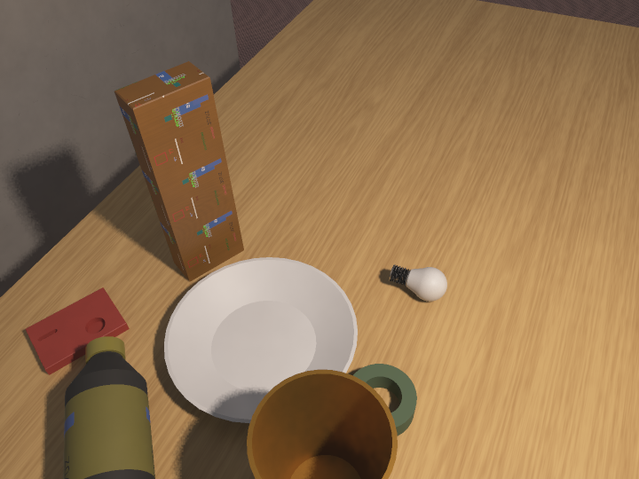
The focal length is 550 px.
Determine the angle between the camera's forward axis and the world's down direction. 42 deg.
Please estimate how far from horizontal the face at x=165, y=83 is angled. 0 deg.
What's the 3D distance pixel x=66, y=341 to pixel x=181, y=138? 21 centimetres.
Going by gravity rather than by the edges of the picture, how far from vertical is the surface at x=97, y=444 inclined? 88 deg.
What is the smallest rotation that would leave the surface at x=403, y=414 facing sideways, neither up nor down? 89 deg.
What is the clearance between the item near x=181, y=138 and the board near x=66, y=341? 7 centimetres.
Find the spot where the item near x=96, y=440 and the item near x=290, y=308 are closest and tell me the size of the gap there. 2 centimetres.
